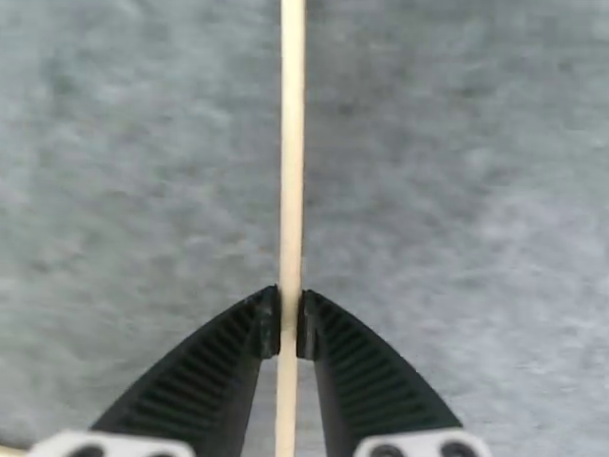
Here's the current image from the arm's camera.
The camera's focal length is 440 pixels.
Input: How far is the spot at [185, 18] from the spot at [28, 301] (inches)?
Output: 4.1 in
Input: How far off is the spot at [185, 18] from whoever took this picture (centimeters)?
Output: 12.3 cm
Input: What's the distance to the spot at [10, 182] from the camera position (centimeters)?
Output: 13.7 cm
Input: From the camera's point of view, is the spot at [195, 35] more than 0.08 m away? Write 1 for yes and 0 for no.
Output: 1
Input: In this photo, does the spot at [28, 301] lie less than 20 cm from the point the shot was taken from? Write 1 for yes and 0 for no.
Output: 1
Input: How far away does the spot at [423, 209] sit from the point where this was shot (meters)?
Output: 0.144 m
